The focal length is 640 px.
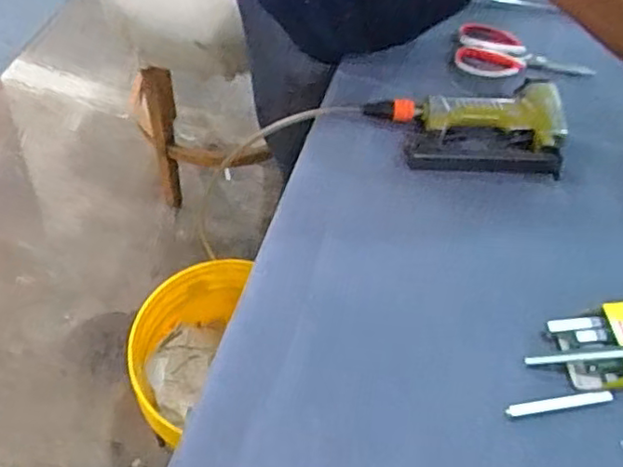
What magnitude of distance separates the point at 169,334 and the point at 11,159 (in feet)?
2.690

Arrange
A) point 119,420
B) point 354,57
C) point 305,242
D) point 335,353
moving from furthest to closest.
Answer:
point 119,420 > point 354,57 > point 305,242 > point 335,353

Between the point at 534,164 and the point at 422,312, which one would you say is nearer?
the point at 422,312

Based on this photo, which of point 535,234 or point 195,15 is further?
point 195,15

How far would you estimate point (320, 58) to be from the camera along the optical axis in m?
0.873

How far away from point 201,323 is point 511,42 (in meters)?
0.731

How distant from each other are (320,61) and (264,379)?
1.538 ft

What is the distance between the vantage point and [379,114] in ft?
2.560

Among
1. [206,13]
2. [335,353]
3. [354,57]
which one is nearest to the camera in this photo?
[335,353]

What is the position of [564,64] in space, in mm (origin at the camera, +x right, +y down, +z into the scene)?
(343, -229, 864)

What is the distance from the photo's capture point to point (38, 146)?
1727mm

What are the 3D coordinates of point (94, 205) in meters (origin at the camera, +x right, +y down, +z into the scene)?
(-0.546, -0.071, 1.606)

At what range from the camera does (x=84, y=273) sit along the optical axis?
1507mm

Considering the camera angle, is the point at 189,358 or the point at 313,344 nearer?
the point at 313,344

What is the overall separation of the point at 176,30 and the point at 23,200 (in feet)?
2.337

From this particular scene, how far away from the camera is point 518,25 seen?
88.2 centimetres

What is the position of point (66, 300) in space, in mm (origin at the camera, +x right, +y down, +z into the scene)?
(-559, 154, 1458)

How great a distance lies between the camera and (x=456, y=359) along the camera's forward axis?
63.0cm

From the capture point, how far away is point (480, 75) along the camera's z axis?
859 millimetres

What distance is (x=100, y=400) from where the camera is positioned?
1.328 m

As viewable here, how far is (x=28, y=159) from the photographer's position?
1697 mm

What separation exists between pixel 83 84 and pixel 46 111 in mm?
135

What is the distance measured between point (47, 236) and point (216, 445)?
1165mm
